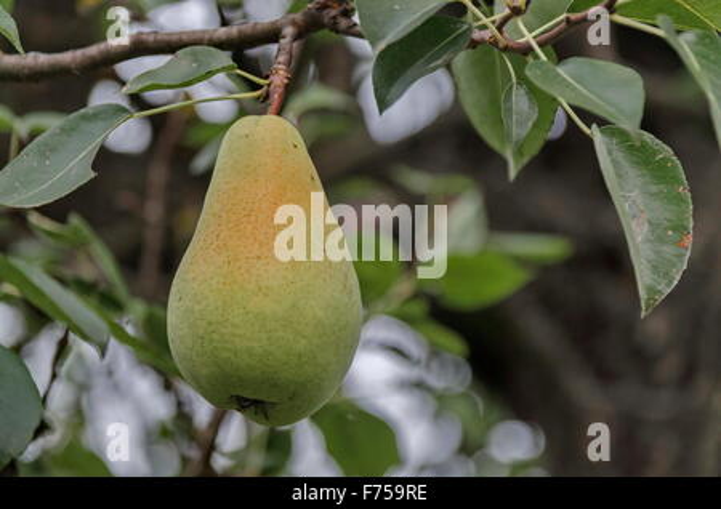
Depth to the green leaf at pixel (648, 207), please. Approximately 58 cm.
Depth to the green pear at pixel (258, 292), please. Approximately 57 cm.
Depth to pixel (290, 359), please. Approximately 57 cm.
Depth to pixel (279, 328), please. Approximately 57 cm.
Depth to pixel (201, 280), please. Approximately 58 cm.
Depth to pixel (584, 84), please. Approximately 55 cm.
